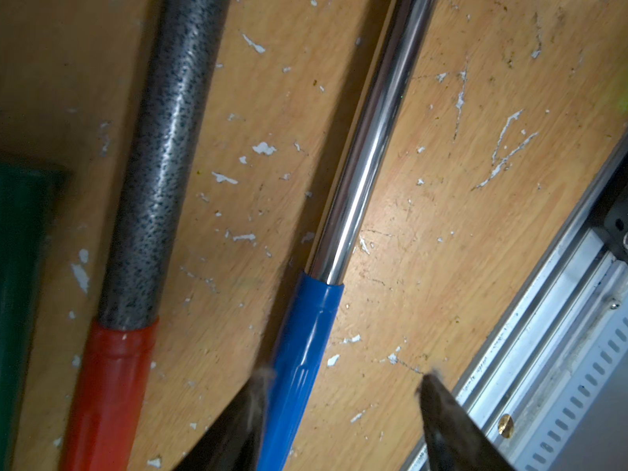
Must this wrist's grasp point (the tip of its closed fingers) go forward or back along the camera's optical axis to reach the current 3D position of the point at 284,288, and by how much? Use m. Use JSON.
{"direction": "forward", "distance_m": 0.059}

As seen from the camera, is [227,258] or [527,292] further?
[527,292]

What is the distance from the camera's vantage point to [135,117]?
0.417ft

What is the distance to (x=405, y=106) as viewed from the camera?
14.8cm

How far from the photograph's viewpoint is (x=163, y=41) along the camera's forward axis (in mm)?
103

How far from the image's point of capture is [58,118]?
12.3 cm

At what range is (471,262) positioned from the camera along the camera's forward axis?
17.4 cm

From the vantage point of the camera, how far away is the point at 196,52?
0.346ft

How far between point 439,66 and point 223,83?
0.392ft

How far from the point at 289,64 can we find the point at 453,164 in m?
0.110

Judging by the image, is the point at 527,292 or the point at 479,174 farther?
the point at 527,292

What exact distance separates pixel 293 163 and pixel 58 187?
105 mm

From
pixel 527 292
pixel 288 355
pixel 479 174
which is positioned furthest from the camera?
pixel 527 292

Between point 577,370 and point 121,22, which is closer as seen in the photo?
point 121,22

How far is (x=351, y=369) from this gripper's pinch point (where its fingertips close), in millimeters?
85

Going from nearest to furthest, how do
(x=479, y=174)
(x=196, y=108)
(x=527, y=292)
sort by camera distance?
(x=196, y=108) → (x=479, y=174) → (x=527, y=292)

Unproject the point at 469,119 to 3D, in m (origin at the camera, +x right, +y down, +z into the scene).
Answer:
(0.097, -0.067, 0.156)

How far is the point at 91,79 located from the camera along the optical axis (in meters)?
0.122

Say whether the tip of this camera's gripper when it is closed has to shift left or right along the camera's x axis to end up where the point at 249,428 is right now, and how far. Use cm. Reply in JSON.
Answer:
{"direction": "left", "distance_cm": 2.6}

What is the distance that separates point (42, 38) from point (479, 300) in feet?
0.875

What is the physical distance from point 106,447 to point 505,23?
295 millimetres

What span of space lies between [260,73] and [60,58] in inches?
3.19

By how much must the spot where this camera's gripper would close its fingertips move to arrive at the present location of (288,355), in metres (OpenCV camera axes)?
(-0.021, 0.008, 0.046)

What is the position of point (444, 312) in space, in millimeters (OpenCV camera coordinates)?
(92, 50, 177)

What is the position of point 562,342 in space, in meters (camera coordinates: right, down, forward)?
(0.200, 0.081, 0.196)

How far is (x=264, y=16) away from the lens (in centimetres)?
12.8

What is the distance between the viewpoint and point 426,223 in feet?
0.536
